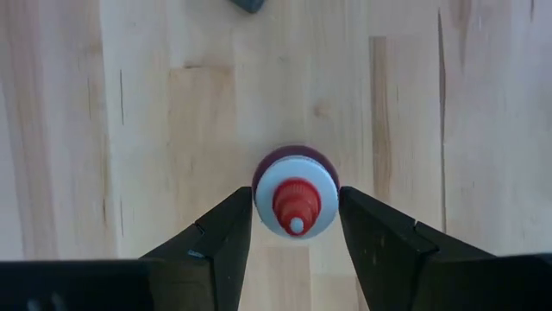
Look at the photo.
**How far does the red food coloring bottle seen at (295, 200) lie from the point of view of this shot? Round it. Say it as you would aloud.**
Eight centimetres

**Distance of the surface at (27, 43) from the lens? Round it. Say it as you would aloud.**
Nineteen centimetres

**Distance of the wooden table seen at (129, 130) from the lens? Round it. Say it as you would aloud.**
Nineteen centimetres

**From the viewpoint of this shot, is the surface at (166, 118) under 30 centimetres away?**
Yes

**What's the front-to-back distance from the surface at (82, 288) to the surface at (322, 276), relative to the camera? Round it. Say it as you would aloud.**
Fifteen centimetres

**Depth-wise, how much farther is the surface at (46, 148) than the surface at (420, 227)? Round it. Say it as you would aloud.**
Twelve centimetres

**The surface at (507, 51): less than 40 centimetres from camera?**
Yes

